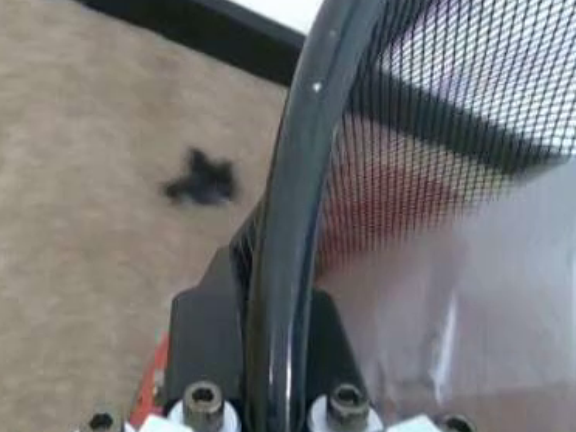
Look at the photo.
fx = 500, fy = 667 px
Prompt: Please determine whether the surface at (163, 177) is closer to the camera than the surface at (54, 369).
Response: no

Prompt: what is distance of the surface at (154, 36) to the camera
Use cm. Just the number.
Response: 44.0

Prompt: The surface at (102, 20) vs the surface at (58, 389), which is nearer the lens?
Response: surface at (58, 389)

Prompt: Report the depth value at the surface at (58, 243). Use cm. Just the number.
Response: 35.8

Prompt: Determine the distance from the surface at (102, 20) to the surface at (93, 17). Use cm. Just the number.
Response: 0.8

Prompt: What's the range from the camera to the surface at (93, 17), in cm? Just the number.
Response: 41.1

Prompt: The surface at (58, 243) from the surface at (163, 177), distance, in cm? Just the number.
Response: 9.8

